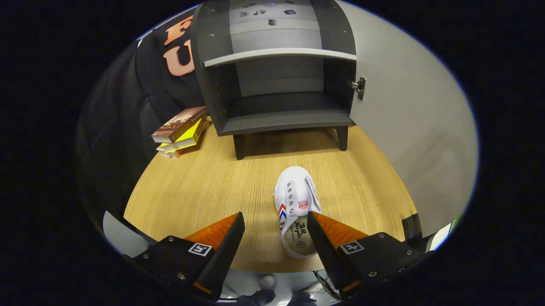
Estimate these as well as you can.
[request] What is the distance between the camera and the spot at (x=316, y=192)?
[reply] approx. 31.8 cm
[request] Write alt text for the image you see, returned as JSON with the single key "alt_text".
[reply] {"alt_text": "Wide-angle view from a gripper over a white shoe on a wooden surface, facing an open dark cabinet with books beside it"}
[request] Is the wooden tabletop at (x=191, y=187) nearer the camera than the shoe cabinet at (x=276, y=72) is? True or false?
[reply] true
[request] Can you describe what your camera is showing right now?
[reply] A white shoe sits on a pale wooden surface between my two gripper fingers, in front of a dark open cabinet with a small stack of books to its left.
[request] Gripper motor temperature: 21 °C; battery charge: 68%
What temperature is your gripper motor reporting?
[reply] 21 °C
